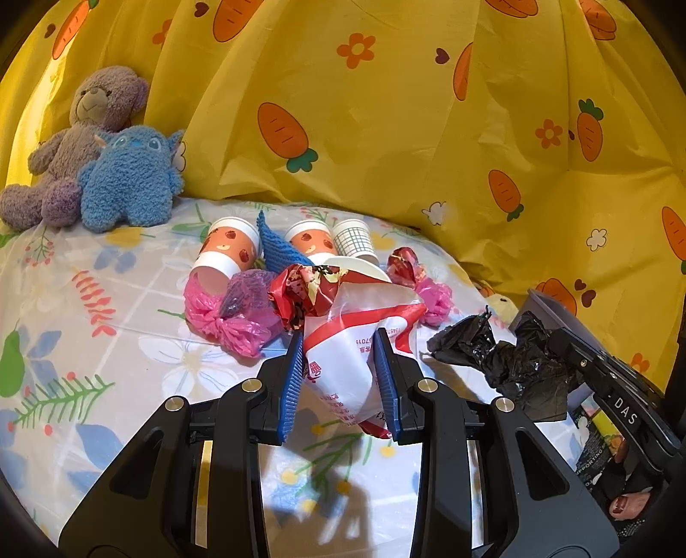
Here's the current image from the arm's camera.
Depth comparison of pixel (254, 414) and pixel (268, 222): the farther is pixel (268, 222).
Looking at pixel (478, 384) and pixel (319, 370), the camera sits closer to pixel (319, 370).
Measured from the camera, pixel (304, 493) is 129 mm away.
The vector from pixel (268, 222) to pixel (254, 414) has a length of 394 mm.
The picture puts pixel (436, 396) at a depth of 70 mm.
Pixel (530, 332) has a depth from the camera of 161 mm.
